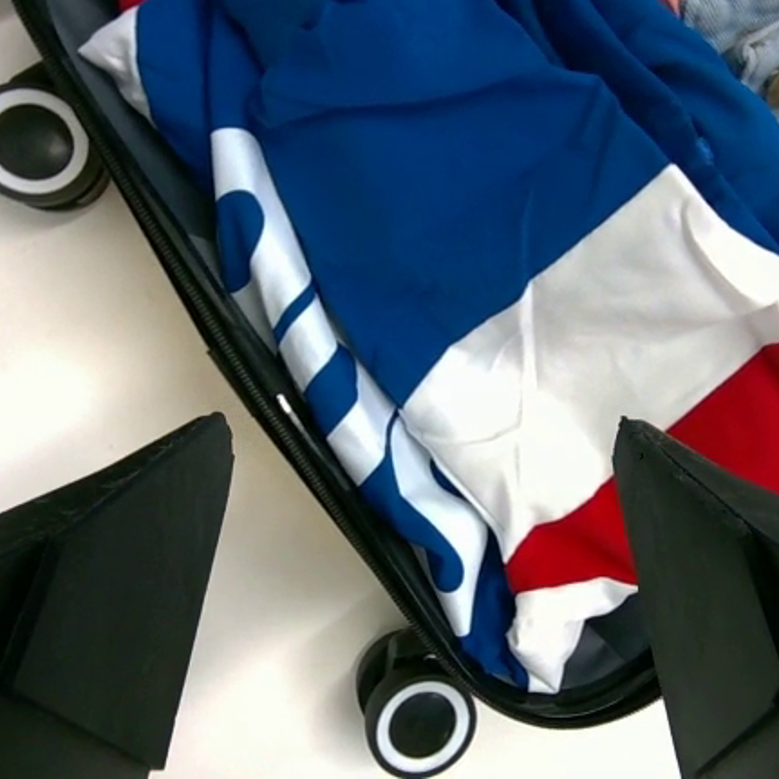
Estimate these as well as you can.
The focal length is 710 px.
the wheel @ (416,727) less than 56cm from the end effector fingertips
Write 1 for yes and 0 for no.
1

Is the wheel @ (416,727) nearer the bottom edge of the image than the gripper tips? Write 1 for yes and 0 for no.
1

